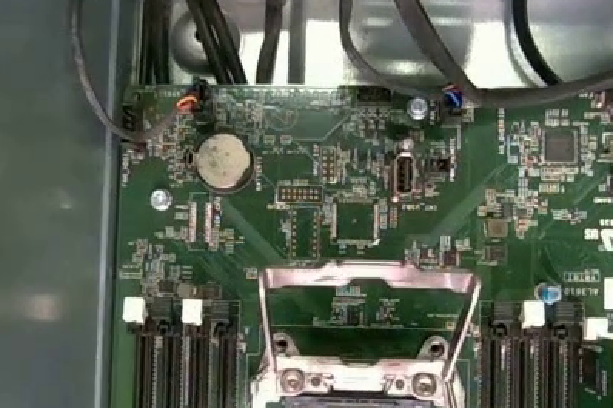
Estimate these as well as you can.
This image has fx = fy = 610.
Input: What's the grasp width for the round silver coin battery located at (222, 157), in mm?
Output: 22 mm.
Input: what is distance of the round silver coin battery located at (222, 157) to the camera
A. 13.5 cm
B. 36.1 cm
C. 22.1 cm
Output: C.
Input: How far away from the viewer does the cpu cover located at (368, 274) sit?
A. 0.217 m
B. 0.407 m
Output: A.
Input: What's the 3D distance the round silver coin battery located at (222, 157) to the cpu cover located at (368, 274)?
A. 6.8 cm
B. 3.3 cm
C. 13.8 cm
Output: A.
